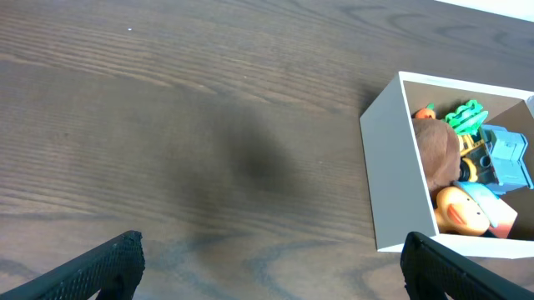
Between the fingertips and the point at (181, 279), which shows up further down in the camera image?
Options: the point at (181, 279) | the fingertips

the point at (181, 279)

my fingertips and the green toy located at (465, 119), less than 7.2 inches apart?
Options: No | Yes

No

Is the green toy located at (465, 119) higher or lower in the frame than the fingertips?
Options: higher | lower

higher

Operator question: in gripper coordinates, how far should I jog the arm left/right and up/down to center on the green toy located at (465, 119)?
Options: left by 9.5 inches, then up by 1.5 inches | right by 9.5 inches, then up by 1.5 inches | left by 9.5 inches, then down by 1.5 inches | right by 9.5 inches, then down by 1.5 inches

right by 9.5 inches, then down by 1.5 inches

